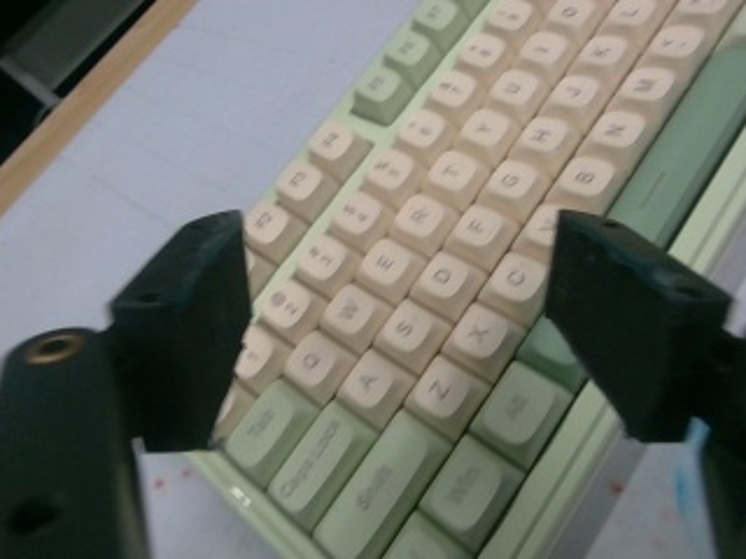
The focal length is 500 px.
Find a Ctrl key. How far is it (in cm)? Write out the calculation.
Location: (374, 504)
Endpoints: (355, 474), (409, 511)
Size in pixels = √((409 − 355)² + (511 − 474)²) = 65 px
Physical size ≈ 1.6 cm
Depth = focal length × physical size ÷ size in pixels = 500 × 1.6 ÷ 65 = 12.3 cm
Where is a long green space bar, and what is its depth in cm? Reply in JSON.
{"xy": [693, 182], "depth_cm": 14.0}
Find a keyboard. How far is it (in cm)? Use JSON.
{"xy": [418, 432], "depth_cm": 13.2}
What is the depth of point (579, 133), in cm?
16.1
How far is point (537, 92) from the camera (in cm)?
17.0
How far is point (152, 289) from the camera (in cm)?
7.5
